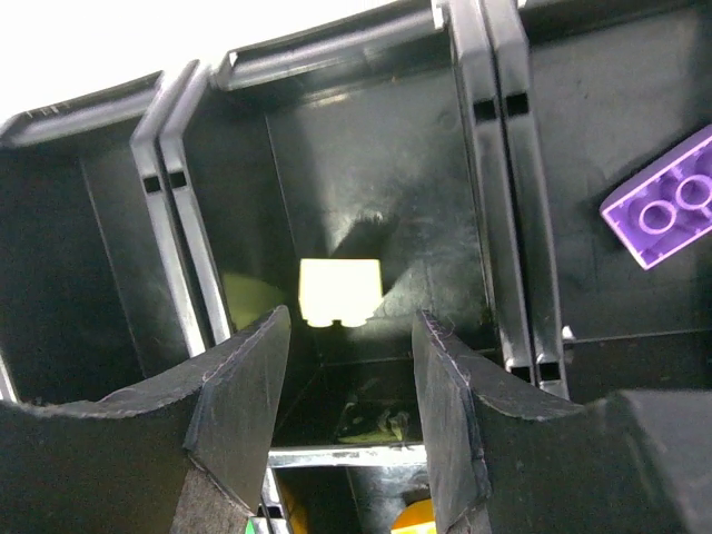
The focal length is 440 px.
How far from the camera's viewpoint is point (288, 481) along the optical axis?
0.662ft

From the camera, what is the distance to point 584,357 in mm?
205

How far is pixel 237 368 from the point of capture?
0.095m

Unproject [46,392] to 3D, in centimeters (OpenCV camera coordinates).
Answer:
(-15.9, 6.3, 21.6)

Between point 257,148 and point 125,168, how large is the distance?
0.296ft

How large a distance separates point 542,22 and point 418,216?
97 millimetres

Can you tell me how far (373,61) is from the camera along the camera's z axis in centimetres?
18.1

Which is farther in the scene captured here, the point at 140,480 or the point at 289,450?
the point at 289,450

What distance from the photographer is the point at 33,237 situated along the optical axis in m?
0.221

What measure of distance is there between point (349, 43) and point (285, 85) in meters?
0.034

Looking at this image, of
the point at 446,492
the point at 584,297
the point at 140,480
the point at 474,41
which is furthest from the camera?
the point at 584,297

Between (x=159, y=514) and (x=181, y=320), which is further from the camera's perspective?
(x=181, y=320)

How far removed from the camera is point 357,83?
0.206 metres

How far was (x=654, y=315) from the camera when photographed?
20.9cm

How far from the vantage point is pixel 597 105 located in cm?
19.2

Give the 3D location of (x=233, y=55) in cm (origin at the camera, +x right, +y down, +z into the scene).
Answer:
(-5.8, -9.2, 19.0)

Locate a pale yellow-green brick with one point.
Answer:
[339, 290]

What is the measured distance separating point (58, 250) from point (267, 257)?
0.121 metres
